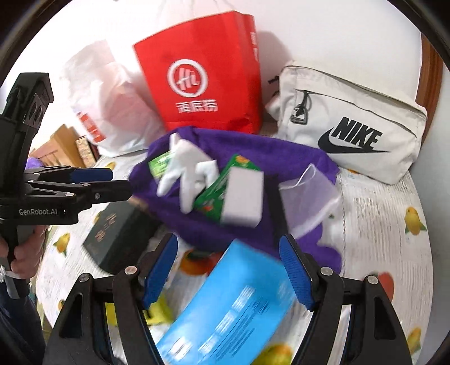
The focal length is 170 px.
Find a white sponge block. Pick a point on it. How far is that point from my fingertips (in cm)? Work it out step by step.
Where the fingertips would meet: at (229, 238), depth: about 12.9 cm
White sponge block: at (242, 202), depth: about 22.8 cm
Ahead = object depth - fingertip depth = 22.8 - 12.9 = 9.9 cm
Right of the fingertips: about 1.8 cm
Down from the fingertips: about -2.2 cm
Straight-line distance = sqrt(ahead^2 + right^2 + down^2) = sqrt(9.9^2 + 1.8^2 + (-2.2)^2) = 10.3 cm
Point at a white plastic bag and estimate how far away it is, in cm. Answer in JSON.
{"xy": [117, 122], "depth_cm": 32.0}
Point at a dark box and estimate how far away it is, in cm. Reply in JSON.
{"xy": [116, 241], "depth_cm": 19.3}
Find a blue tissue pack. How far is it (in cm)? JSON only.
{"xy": [235, 313], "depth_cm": 12.8}
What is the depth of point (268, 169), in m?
0.298
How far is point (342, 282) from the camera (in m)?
0.059
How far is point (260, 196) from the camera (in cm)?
23.4
